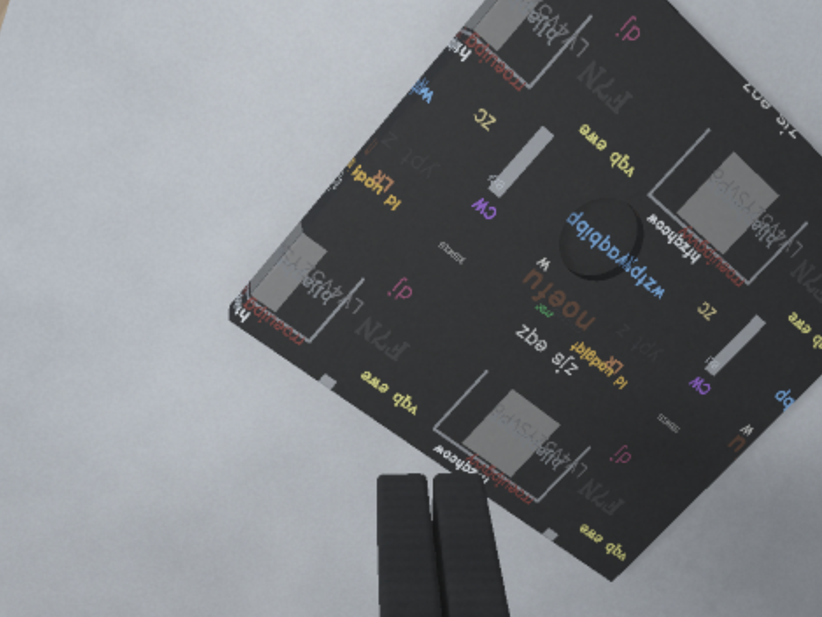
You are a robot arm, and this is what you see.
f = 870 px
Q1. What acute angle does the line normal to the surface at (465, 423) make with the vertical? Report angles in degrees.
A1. 0

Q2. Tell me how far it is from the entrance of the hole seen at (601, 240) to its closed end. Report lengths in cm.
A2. 0.3

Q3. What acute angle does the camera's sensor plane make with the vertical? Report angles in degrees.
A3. 64

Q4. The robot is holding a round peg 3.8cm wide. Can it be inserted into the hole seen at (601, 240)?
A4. no

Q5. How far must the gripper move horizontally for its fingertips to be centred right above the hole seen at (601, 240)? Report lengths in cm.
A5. 5.5

